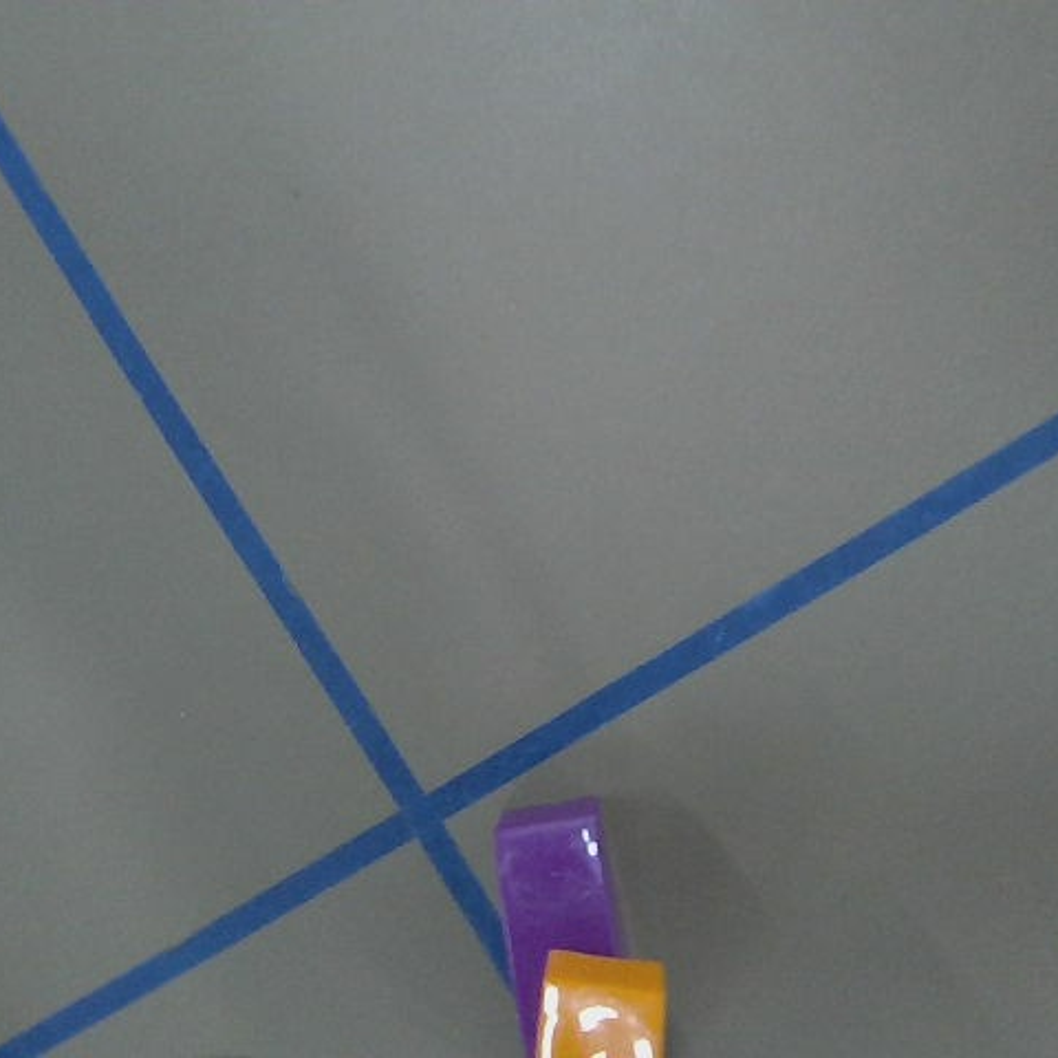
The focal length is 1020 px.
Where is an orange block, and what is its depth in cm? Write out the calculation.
Pixel: (605, 1003)
Edge pixels: (543, 1003), (664, 1003)
Size in the image = 664 - 543 = 121 px
Real size ≈ 2.9 cm
Depth = focal length * real size / size in the image = 1020 * 2.9 / 121 = 24.4 cm
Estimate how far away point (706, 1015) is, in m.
0.308
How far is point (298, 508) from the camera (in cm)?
32.3
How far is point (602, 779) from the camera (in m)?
0.311
